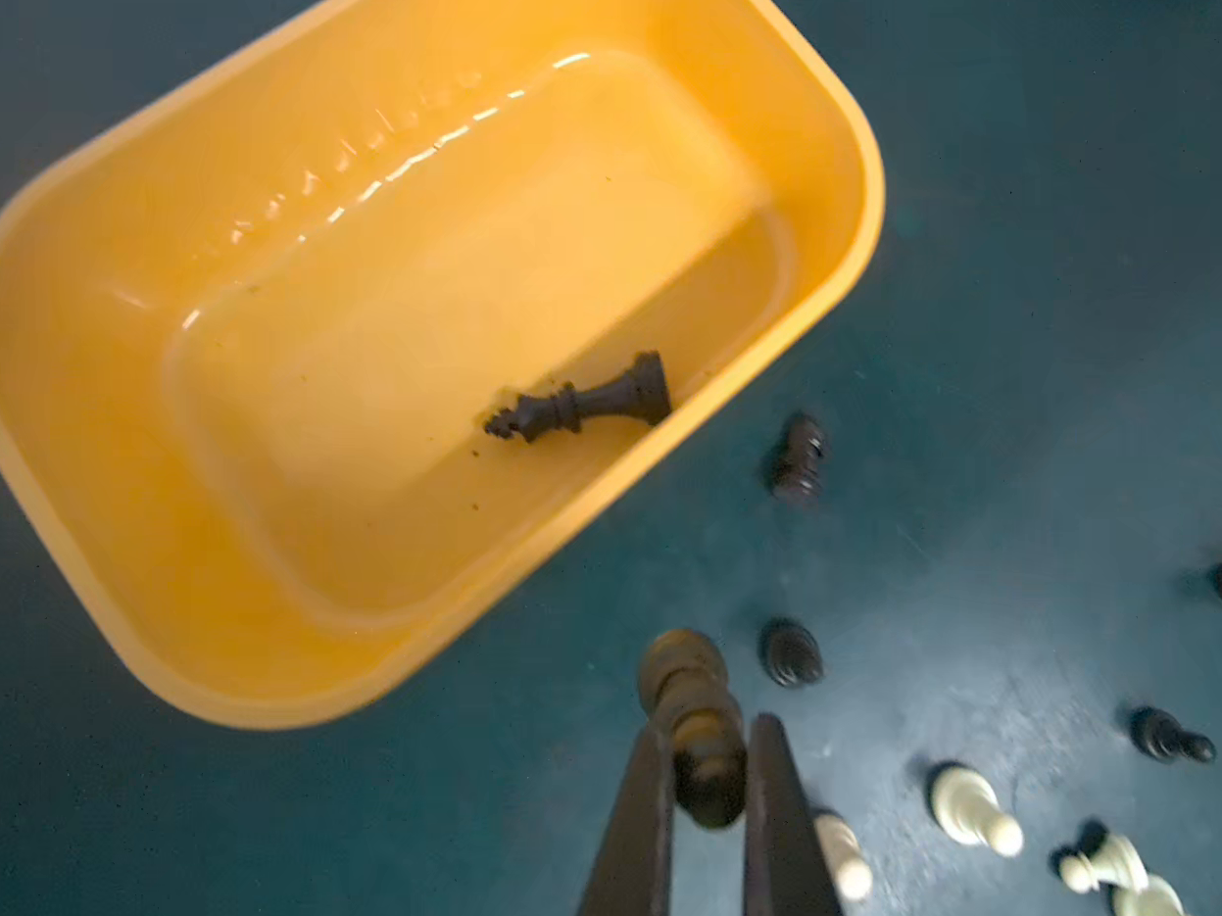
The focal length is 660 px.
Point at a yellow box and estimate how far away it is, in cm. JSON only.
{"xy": [535, 166], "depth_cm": 25.6}
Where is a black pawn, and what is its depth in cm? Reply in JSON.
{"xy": [1162, 738], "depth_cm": 22.7}
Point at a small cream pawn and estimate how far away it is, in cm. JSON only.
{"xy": [966, 811], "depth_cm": 21.1}
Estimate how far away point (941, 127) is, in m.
0.279
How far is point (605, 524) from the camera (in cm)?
23.4
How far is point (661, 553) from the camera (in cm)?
23.3
